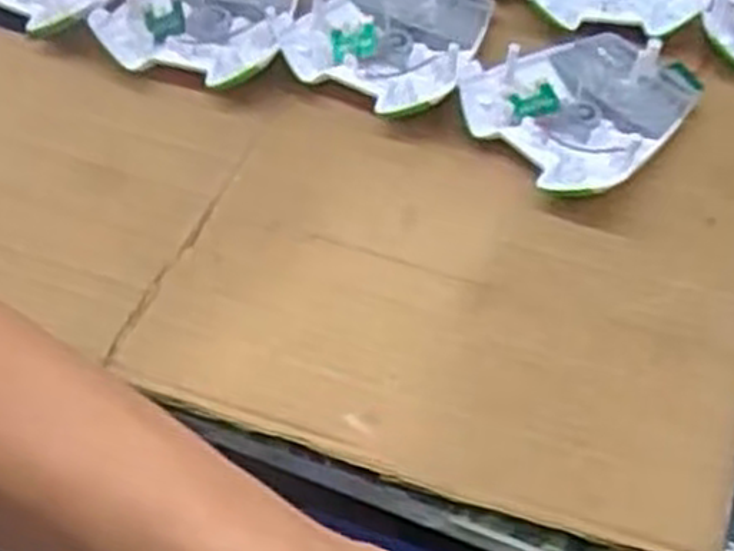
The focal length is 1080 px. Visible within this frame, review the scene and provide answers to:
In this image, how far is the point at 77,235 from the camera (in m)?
0.516

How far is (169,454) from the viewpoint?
345mm

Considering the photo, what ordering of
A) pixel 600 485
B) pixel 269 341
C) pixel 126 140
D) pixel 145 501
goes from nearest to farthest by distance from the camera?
1. pixel 145 501
2. pixel 600 485
3. pixel 269 341
4. pixel 126 140

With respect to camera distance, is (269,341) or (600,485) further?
(269,341)

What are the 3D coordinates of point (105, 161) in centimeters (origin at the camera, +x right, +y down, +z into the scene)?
(-13.0, -5.7, 54.6)

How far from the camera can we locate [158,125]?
556 millimetres

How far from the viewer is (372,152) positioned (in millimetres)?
538

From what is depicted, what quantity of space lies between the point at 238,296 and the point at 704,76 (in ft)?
0.893

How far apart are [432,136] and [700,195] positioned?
13.5 cm

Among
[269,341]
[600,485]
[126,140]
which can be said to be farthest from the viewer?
[126,140]

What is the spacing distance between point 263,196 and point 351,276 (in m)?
0.064

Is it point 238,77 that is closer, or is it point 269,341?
point 269,341

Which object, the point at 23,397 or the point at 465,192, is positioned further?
the point at 465,192

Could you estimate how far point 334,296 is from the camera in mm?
491

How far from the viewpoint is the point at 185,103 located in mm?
561

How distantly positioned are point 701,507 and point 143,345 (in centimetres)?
24.2

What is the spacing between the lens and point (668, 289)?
1.592ft

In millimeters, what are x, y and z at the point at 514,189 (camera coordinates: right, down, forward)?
(72, -42, 519)

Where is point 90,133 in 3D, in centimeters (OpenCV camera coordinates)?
(-13.9, -7.2, 55.5)

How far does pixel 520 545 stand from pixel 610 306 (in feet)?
0.393

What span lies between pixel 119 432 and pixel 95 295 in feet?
0.520

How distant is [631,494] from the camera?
423 millimetres

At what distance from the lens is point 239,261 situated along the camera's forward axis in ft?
1.654
